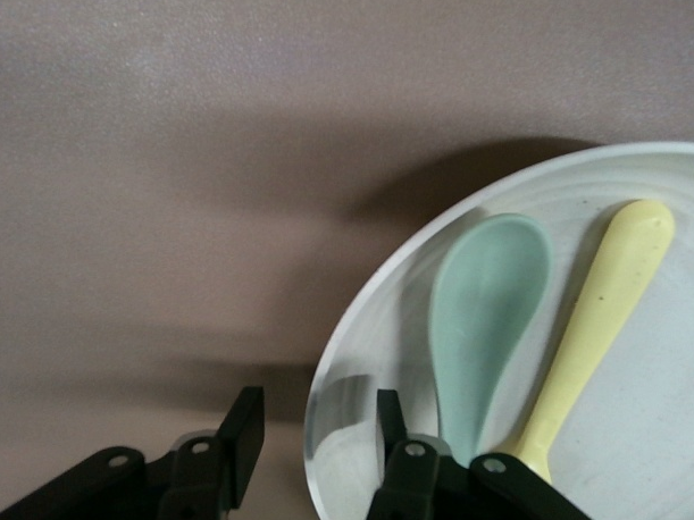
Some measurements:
The nearer to the camera, of the spoon at column 485, row 316 and the plate at column 661, row 430, is the spoon.
The camera's distance to the spot at pixel column 226, row 204 comes out to 5.7 in.
In camera coordinates, the spot at pixel column 683, row 56 has a depth of 5.5 in.
